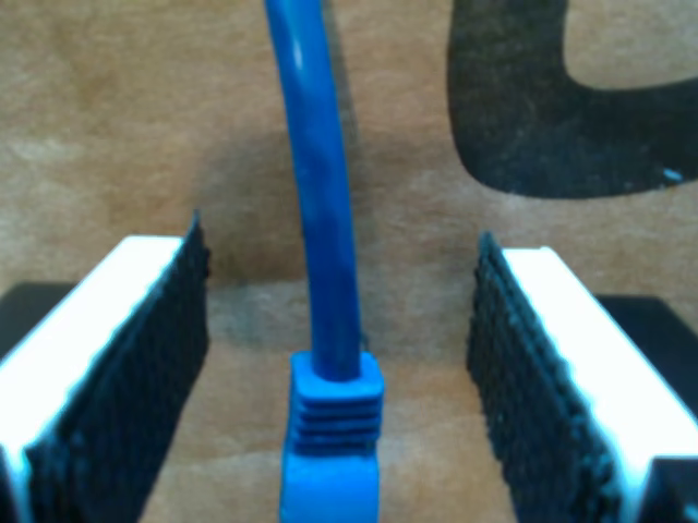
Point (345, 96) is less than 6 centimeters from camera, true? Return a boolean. False
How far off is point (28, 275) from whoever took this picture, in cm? 11.8 centimeters.
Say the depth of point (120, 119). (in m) 0.107 meters.
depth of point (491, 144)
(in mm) 110 millimeters.
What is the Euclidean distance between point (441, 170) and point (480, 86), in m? 0.015 meters.
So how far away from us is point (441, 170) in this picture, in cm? 11.2 centimeters.
